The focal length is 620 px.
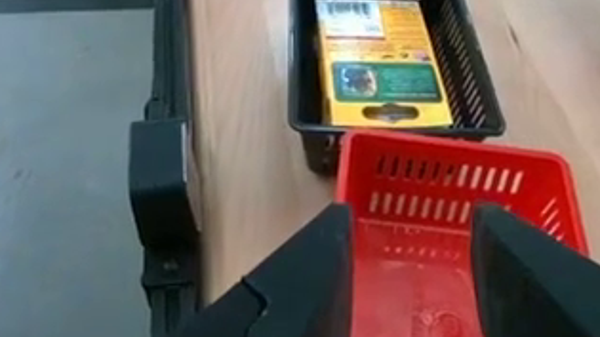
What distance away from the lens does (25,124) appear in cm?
147.3

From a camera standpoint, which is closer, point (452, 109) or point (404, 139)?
point (404, 139)

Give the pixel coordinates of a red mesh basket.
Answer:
(448,198)

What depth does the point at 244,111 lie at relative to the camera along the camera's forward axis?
1.276ft

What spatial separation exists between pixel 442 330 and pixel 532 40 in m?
0.255

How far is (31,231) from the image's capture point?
1.300m

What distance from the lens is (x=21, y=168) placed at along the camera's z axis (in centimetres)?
139.6

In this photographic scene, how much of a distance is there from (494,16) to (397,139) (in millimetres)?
226

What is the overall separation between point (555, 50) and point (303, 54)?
19.9cm

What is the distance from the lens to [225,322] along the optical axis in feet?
0.219

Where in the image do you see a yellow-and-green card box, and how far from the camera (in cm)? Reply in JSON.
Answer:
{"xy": [380, 58], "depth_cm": 37.3}

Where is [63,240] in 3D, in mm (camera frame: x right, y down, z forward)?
(-464, 141, 1289)

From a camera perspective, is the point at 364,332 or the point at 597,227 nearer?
the point at 364,332

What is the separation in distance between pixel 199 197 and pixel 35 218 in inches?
43.63

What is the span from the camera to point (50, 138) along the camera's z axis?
1.450 metres

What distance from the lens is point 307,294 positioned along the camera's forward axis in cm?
7.3

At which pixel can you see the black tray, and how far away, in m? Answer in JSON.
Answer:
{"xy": [463, 54], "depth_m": 0.366}

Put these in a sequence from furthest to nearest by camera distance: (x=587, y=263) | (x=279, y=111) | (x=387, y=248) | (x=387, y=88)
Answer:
(x=279, y=111) → (x=387, y=88) → (x=387, y=248) → (x=587, y=263)

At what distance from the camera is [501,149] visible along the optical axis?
29.3 centimetres

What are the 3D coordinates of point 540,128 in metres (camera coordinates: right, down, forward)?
(0.157, -0.026, 0.390)
